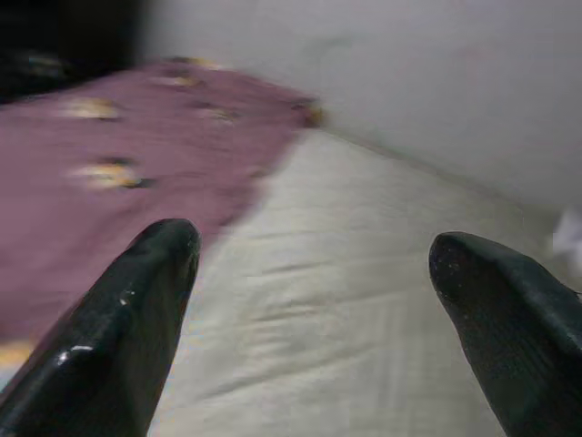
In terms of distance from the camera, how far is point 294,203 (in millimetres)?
858

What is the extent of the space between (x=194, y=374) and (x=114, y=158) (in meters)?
0.519

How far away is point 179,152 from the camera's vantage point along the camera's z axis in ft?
2.826

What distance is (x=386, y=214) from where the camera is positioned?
36.96 inches

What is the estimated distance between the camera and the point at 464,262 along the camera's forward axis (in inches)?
3.37

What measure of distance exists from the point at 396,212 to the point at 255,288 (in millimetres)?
498

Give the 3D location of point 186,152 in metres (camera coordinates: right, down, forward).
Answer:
(-0.247, -0.150, 0.869)

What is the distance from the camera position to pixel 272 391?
1.532 feet

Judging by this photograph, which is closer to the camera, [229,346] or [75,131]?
[229,346]

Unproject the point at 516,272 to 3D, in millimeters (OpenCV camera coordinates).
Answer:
(42, 11, 70)

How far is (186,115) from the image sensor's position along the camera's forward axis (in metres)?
1.024

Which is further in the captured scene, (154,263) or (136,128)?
(136,128)

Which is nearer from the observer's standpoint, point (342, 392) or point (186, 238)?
point (186, 238)

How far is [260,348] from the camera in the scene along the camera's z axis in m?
0.516

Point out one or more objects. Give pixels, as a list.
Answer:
- pale wall [383, 73]

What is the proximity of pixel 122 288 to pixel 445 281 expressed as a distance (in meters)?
0.075

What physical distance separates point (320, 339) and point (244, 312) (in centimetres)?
12.2

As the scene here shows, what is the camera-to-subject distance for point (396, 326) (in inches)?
24.67
